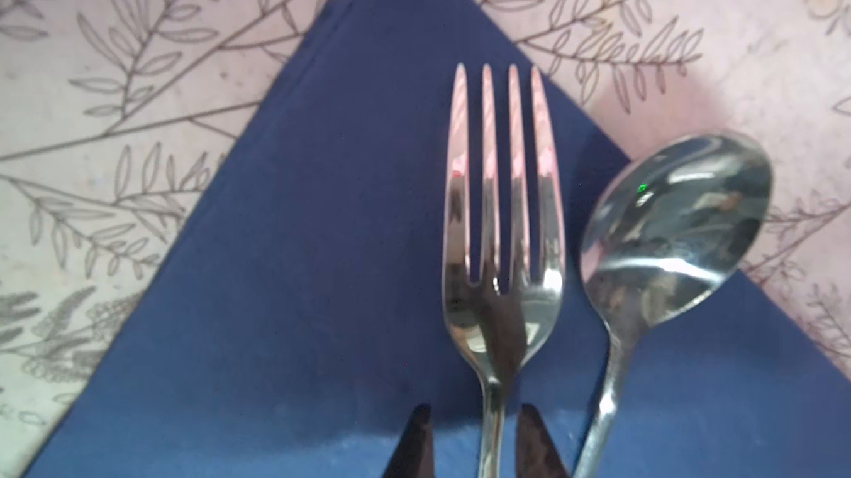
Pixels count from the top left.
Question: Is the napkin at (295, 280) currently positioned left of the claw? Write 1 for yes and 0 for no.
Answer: 1

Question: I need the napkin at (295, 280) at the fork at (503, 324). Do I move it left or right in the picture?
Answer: right

